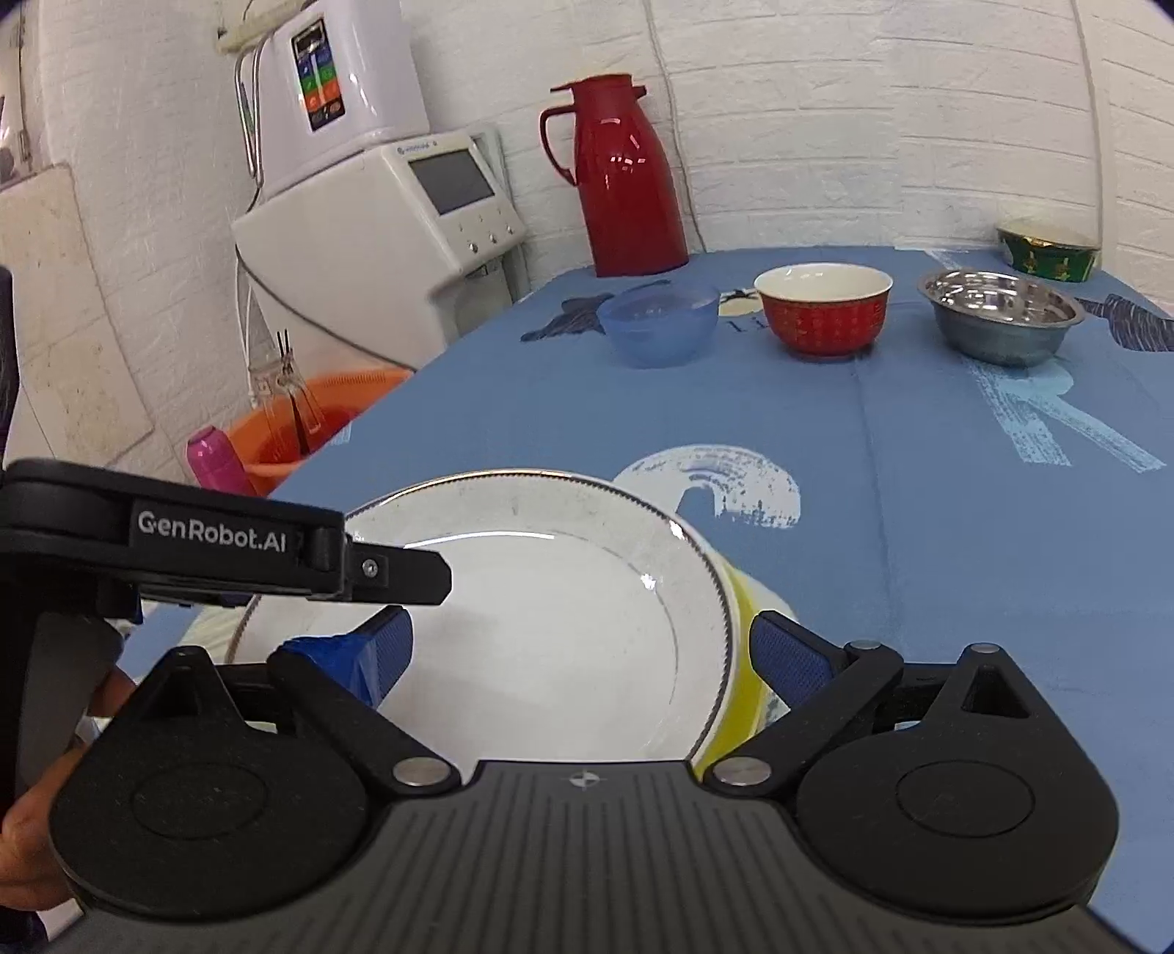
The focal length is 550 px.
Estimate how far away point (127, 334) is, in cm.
67.4
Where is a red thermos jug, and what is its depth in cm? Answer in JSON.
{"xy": [621, 173], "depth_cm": 65.9}
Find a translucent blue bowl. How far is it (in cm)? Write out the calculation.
Position in the image: (658, 326)
Edges: (605, 333), (717, 317)
Apparent span = sqrt((717 - 605)^2 + (333 - 317)^2) = 113 px
Actual span: about 8.9 cm
Depth = focal length * actual span / apparent span = 550 * 8.9 / 113 = 43.3 cm
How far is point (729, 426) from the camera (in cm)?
32.7
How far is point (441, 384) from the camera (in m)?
0.504
